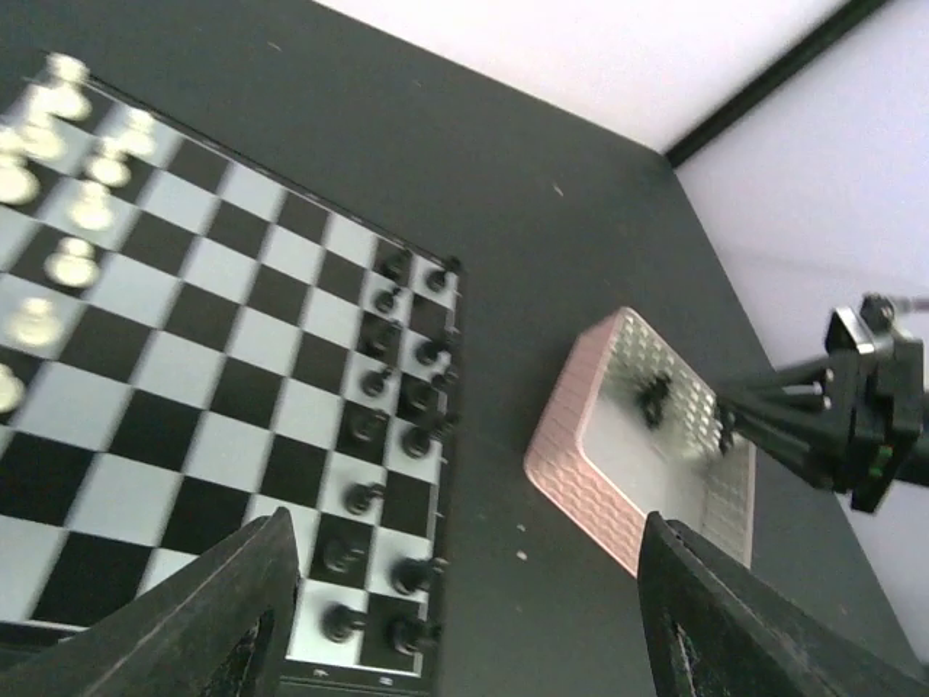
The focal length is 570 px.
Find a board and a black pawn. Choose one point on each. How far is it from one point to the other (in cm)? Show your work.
Board: pixel (195, 398), depth ≈ 26.3 cm
Black pawn: pixel (363, 494), depth ≈ 28.4 cm
Gap in the image plane ≈ 8.9 cm
Depth gap = 28.4 - 26.3 = 2.1 cm
Total distance = sqrt(gap in the image plane^2 + depth gap^2) = sqrt(8.9^2 + 2.1^2) = 9.1 cm
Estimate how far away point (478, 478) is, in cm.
36.0
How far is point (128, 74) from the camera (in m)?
0.340
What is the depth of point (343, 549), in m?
0.269
